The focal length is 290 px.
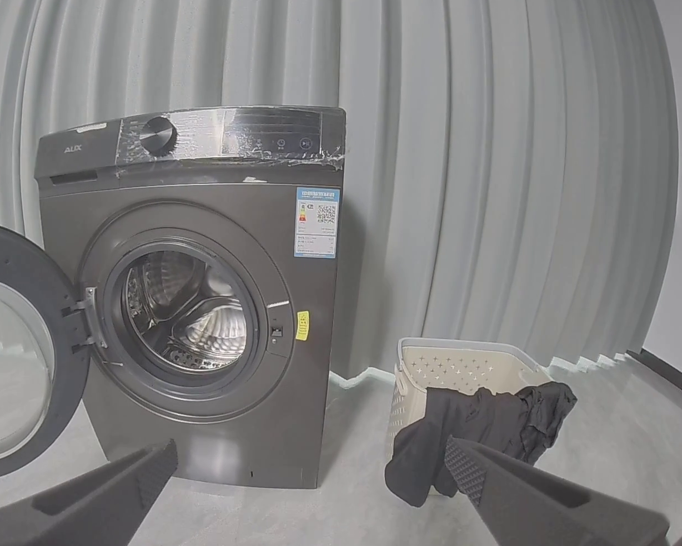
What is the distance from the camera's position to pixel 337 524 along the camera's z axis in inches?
20.84

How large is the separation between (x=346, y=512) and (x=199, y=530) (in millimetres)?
354

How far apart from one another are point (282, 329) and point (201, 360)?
10.67 inches

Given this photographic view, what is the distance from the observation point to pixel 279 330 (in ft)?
1.62

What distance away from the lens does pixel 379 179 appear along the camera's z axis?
3.184 ft

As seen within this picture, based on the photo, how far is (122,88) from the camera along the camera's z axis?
0.79 metres

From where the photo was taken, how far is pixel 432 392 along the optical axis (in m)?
0.53

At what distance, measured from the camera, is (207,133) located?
398 millimetres

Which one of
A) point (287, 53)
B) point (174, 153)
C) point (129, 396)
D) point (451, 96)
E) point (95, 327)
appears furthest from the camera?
point (451, 96)

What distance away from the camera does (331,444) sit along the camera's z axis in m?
0.79

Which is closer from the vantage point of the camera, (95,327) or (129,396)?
(95,327)

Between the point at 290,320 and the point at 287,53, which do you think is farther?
the point at 287,53

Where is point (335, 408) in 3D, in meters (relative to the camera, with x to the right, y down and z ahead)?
(-0.011, 0.480, 0.961)

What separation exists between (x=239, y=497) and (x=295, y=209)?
0.69 m

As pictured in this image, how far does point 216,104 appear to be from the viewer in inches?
34.16

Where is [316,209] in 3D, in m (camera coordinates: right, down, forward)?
(-0.037, -0.099, 0.449)

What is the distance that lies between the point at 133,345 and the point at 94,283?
0.16 metres

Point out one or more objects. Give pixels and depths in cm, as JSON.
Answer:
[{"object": "drum", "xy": [182, 311], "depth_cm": 75.9}]
